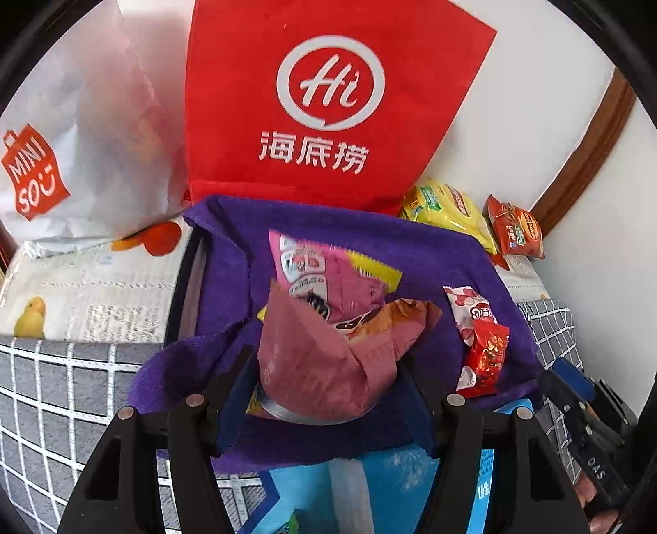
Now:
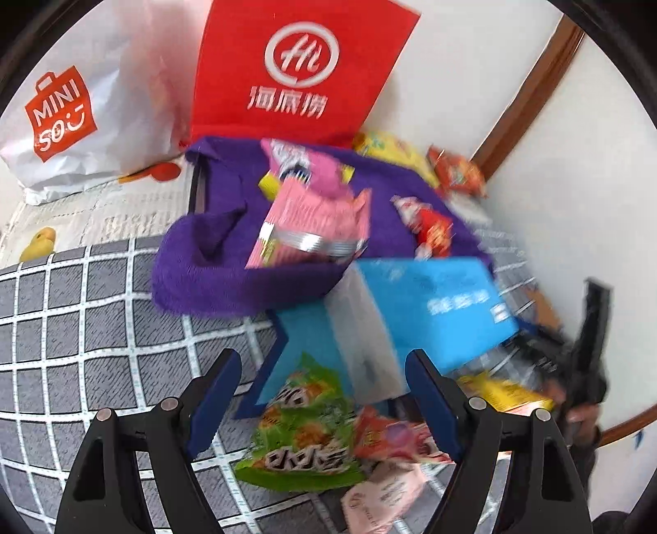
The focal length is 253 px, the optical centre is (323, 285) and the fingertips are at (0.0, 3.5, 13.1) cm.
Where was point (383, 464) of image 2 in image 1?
out of view
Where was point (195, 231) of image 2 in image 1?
[172, 368]
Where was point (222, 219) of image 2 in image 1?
[213, 344]
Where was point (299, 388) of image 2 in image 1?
out of view
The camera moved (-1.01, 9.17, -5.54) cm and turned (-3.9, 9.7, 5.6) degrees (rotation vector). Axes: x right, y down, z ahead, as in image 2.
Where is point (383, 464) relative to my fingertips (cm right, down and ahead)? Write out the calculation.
In image 1: out of view, so can't triangulate
Depth: about 12.8 cm
Right of the camera: about 3.8 cm
Down from the camera: about 11.4 cm
Offset = (right, down, depth) - fingertips = (3.8, 11.4, 12.8) - (0.0, 3.5, 13.1) = (3.8, 7.9, -0.3) cm
Between the fingers? no
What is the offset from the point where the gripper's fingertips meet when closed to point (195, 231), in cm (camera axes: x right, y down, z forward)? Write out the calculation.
In image 1: (172, 368)
Lens distortion: too large to triangulate
Depth: about 15.6 cm
Right of the camera: about -8.9 cm
Down from the camera: about -3.7 cm
Offset = (right, down, depth) - fingertips = (-8.9, -3.7, 15.6) - (0.0, 3.5, 13.1) = (-8.9, -7.2, 2.5) cm
Between the fingers? no
